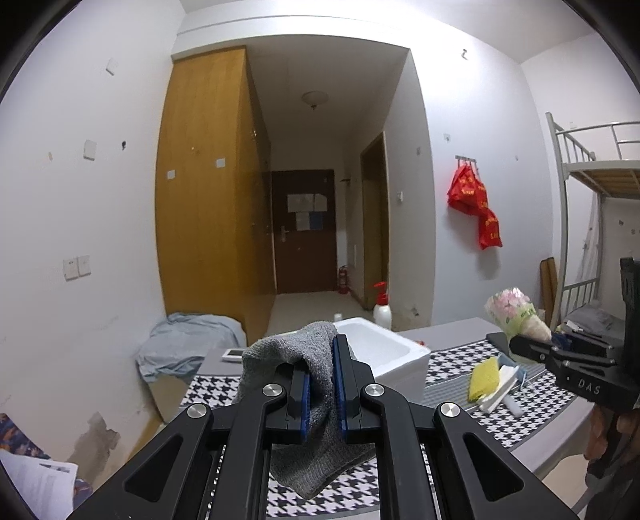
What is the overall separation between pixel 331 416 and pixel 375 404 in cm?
2.9

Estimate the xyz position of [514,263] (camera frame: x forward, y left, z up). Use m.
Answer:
(1.623, -1.635, 0.133)

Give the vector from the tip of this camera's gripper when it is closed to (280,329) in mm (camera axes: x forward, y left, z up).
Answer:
(2573, 465, -540)

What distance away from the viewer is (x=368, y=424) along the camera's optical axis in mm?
66

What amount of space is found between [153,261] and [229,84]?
132.4 centimetres

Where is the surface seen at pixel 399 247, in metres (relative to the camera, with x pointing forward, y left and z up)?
(2.095, -0.679, 0.272)

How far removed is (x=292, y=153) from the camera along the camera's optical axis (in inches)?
146.90

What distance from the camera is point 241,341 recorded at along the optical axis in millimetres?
1474

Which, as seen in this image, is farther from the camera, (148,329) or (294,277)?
(294,277)

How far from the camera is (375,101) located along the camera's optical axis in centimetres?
214.1

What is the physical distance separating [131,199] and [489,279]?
8.220 feet

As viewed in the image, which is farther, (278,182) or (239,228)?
(278,182)

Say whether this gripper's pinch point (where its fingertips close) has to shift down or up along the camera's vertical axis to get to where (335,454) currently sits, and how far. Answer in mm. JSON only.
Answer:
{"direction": "down", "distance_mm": 37}

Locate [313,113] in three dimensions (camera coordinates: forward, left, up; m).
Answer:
(2.645, 0.116, 2.115)

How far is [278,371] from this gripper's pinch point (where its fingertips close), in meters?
0.042

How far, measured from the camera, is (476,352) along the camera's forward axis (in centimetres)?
55.8

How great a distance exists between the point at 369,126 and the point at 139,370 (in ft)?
10.301

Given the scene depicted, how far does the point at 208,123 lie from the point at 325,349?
175.0 cm

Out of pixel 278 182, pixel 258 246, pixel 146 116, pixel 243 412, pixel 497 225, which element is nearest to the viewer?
pixel 243 412

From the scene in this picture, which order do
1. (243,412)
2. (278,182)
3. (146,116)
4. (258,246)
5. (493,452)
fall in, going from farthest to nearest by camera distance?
1. (278,182)
2. (258,246)
3. (146,116)
4. (243,412)
5. (493,452)

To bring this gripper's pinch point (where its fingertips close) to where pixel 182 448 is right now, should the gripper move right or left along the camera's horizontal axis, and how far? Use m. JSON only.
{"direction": "left", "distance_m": 0.039}

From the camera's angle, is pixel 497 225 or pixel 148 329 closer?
pixel 148 329

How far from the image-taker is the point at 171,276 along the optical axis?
4.730 feet

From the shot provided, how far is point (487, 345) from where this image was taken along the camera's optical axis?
1.917 ft

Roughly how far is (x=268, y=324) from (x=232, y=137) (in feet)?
6.726

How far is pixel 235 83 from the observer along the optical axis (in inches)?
48.41

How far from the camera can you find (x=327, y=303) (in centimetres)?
355.5
